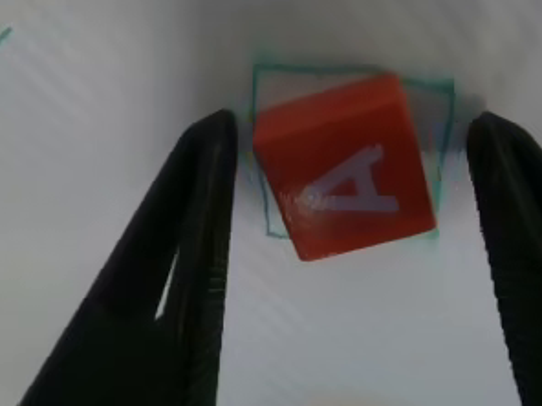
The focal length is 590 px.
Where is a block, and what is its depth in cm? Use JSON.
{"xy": [337, 150], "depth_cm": 11.0}
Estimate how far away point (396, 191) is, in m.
0.113
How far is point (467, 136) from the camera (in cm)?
11.9
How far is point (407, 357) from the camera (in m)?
0.154
